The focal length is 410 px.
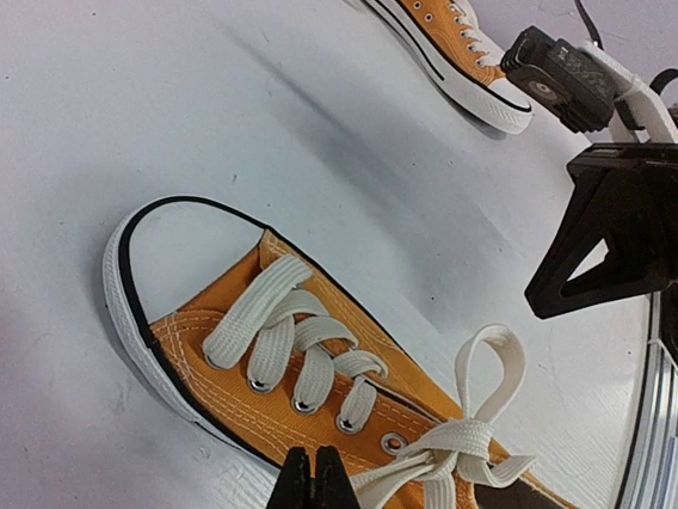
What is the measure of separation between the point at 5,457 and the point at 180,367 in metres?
0.092

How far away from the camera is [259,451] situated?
0.133m

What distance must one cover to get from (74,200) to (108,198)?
0.018 meters

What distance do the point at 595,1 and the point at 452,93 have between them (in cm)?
33.1

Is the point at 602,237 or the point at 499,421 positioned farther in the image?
the point at 499,421

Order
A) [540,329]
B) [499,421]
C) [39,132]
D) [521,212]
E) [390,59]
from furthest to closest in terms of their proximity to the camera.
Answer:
[390,59], [521,212], [540,329], [499,421], [39,132]

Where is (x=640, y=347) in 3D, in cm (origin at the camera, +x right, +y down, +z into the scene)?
(31.4, 9.5, 33.6)

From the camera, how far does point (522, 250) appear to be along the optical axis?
0.991 feet

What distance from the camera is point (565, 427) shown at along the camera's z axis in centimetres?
24.4

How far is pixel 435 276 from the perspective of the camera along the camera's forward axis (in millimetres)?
249

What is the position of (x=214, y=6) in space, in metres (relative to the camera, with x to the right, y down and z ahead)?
(-0.101, -0.206, 0.283)

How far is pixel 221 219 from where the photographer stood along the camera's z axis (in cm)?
15.8

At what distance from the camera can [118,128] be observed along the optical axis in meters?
0.199

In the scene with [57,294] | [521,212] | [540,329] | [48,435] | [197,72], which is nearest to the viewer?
[48,435]

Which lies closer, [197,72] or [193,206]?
[193,206]

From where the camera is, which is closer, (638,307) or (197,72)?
(197,72)

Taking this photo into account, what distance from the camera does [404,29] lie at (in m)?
0.370

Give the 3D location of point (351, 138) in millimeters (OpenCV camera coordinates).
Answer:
(9, -80, 273)

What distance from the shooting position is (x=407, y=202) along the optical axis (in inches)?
10.51

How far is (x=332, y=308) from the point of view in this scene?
163 millimetres

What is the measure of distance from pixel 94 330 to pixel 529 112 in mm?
380

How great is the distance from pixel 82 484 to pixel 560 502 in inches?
7.73

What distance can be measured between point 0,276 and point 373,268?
195 millimetres
